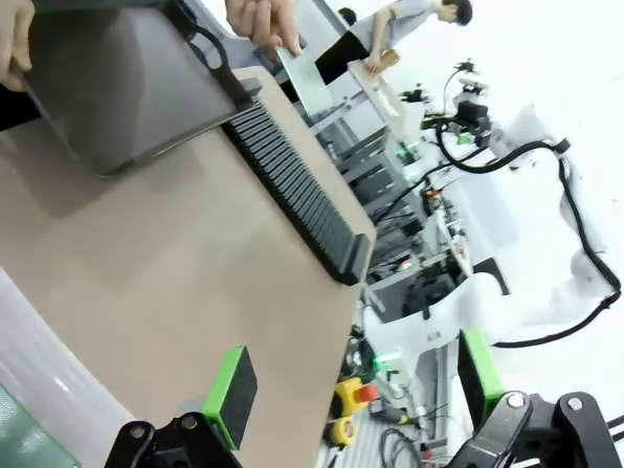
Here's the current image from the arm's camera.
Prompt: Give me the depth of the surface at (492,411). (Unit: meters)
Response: approx. 0.081 m

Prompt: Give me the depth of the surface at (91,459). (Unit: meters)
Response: approx. 0.261 m

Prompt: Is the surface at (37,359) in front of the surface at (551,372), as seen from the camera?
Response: yes

